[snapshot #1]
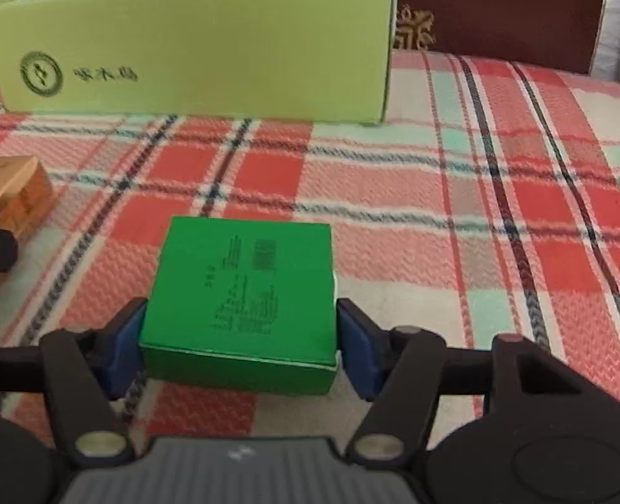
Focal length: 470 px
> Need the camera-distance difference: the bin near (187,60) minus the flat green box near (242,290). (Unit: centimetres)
By about 12 centimeters.
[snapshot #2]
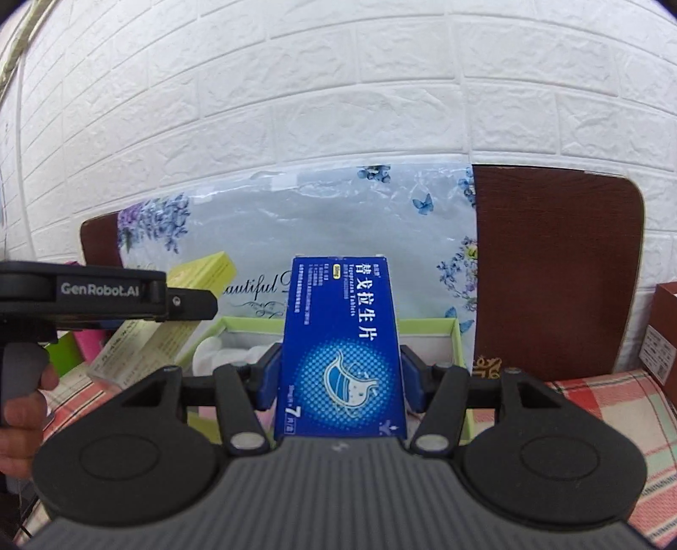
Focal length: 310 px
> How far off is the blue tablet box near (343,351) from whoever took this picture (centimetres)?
Maybe 12 centimeters.
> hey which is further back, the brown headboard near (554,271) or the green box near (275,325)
Probably the green box.
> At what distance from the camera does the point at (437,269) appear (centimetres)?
It's 30 centimeters away.
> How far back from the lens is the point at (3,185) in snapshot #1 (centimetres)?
Its depth is about 18 centimeters.
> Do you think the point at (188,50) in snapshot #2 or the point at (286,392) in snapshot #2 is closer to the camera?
The point at (286,392) in snapshot #2 is in front.
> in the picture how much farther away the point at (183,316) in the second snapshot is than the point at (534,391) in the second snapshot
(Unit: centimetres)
It's 9 centimeters deeper.
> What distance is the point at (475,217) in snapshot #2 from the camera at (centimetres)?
About 27 centimeters.
